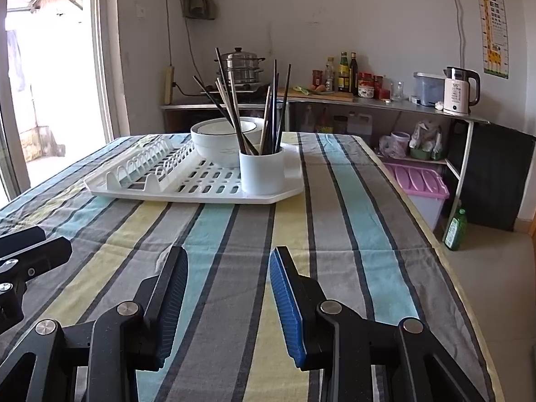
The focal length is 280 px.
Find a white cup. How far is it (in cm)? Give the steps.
Position in the image: (262, 173)
Opposite edges: (241, 174), (284, 171)
Size in the image = sqrt((284 - 241)^2 + (174 - 171)^2) = 43 px
Real size ≈ 6.4 cm
Depth = focal length * real size / size in the image = 280 * 6.4 / 43 = 41.7 cm
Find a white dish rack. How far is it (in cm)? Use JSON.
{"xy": [179, 163], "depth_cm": 53.2}
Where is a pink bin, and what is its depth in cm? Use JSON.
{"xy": [427, 190], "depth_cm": 117.4}
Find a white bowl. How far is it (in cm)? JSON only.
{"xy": [214, 139], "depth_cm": 48.4}
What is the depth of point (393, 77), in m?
1.41
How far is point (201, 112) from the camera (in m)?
1.69
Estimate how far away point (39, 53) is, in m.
2.35
